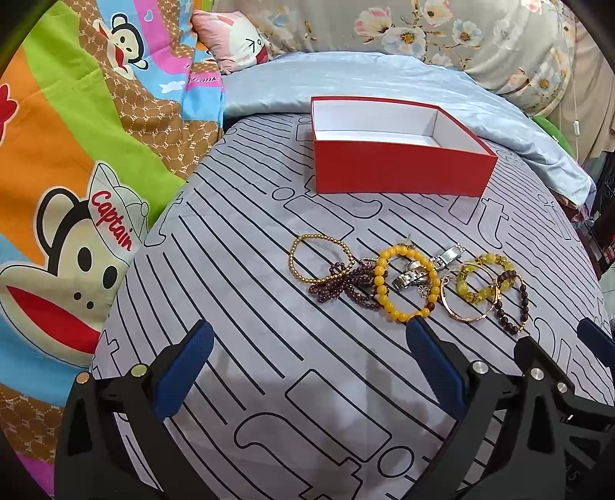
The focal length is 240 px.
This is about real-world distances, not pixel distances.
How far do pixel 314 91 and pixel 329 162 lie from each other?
321mm

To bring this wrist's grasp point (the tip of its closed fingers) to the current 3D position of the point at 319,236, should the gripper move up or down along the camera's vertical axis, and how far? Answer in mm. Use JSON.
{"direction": "up", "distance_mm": 48}

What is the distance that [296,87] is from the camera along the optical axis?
1.489 feet

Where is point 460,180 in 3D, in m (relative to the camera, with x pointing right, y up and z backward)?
(0.186, 0.085, -0.236)

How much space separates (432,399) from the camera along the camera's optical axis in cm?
12.7

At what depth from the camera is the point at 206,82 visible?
452 mm

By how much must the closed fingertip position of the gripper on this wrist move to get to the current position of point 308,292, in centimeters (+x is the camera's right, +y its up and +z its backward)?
(0.0, 0.0, -5.9)

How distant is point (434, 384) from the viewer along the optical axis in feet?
0.249

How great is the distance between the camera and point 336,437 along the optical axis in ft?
0.390

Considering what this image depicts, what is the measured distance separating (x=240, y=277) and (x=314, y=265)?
2.58 inches

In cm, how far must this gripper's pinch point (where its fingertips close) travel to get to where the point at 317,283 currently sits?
5.8

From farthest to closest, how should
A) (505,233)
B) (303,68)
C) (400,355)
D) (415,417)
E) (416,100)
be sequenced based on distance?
1. (303,68)
2. (416,100)
3. (505,233)
4. (400,355)
5. (415,417)

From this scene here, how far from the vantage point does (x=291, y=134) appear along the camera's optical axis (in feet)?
1.192

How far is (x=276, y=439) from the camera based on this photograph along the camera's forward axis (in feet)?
0.392

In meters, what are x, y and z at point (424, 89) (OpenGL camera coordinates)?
(0.339, 0.467, -0.507)

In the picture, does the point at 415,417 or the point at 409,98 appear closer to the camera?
the point at 415,417

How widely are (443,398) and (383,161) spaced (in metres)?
0.218

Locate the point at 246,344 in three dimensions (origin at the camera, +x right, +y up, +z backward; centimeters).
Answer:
(-4.6, -7.1, -16.4)

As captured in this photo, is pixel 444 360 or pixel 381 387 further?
pixel 381 387

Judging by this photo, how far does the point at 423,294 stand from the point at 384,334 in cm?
5.1

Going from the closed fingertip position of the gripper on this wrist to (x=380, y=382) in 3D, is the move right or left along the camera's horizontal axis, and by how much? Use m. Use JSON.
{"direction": "right", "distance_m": 0.051}

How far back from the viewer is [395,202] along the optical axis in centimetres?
25.1

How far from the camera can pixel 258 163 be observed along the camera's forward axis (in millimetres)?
308

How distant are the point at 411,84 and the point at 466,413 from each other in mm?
783

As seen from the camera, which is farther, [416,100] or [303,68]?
[303,68]

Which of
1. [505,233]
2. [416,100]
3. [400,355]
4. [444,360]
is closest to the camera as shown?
[444,360]

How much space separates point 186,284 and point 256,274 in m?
0.067
